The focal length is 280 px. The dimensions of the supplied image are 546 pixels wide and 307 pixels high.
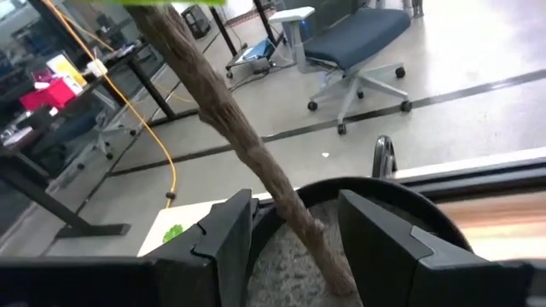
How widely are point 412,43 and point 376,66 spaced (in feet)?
1.21

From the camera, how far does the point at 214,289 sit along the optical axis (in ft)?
0.20

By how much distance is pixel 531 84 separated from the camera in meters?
1.42

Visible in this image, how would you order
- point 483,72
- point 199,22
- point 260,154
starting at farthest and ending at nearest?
point 199,22 → point 483,72 → point 260,154

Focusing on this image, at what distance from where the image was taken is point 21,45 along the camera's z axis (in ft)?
10.39

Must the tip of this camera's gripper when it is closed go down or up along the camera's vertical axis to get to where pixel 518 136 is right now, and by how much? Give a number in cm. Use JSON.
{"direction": "up", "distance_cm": 10.5}

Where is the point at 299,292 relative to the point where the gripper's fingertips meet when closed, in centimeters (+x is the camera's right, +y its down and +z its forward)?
(0.3, 5.5, 3.8)

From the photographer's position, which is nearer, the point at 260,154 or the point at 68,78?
the point at 260,154

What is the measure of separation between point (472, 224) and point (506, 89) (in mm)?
1691

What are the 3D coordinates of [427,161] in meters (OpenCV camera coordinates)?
(0.742, 0.028, 1.331)

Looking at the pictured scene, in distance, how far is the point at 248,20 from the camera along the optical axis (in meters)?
4.53

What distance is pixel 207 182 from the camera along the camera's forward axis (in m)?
2.01

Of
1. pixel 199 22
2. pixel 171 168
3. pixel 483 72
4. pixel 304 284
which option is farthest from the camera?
pixel 199 22

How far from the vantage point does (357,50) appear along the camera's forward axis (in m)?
1.41

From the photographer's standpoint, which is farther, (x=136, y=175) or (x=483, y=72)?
(x=136, y=175)

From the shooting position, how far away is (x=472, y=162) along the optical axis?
0.25 metres

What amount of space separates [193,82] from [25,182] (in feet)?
7.84

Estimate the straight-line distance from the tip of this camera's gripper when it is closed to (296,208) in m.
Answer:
0.01

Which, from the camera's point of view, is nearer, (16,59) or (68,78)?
(68,78)

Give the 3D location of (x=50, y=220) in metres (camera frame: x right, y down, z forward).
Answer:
(-2.070, 0.597, 2.523)

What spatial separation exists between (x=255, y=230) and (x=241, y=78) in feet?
10.50

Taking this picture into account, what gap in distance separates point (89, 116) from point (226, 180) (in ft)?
7.16

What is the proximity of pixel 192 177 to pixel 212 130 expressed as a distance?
60.8cm

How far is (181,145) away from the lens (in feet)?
8.59

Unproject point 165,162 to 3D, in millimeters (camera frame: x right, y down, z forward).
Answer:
(-988, 59, 2503)

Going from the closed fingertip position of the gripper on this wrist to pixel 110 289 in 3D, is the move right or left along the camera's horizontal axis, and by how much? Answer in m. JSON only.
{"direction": "left", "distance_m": 0.031}

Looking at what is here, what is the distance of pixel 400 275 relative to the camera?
0.06 meters
